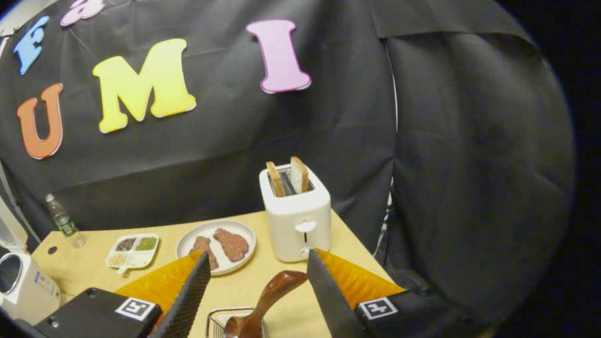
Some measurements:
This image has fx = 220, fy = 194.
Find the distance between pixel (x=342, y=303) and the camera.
About 8.0 centimetres.

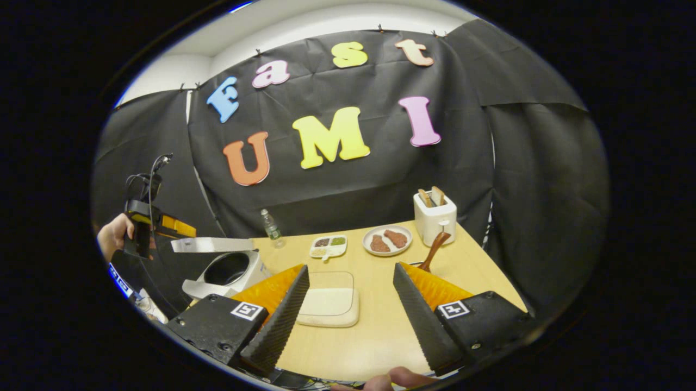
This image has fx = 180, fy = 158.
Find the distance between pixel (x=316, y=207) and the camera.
About 95.0 centimetres.

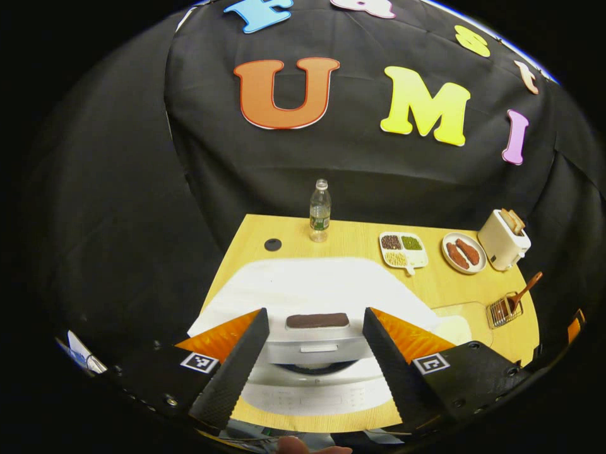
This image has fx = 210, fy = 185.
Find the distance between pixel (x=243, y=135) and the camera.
About 56.4 centimetres.

